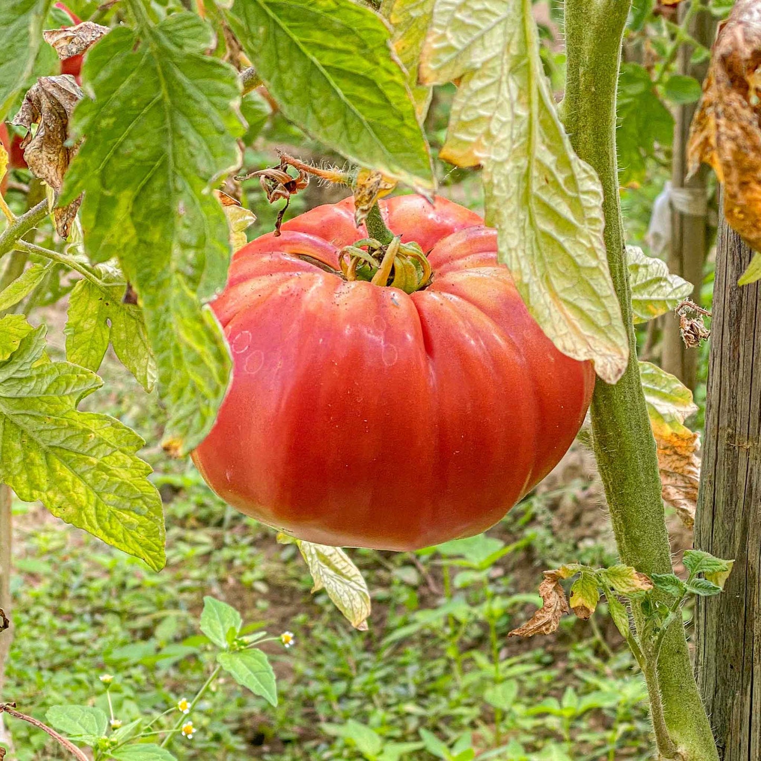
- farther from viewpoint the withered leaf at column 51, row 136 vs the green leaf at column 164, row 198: The withered leaf.
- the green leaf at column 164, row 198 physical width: 1.6 inches.
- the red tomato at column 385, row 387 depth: 17.2 inches.
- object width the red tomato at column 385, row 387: 4.0 inches.
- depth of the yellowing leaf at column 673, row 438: 22.0 inches.
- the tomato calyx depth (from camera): 18.5 inches.
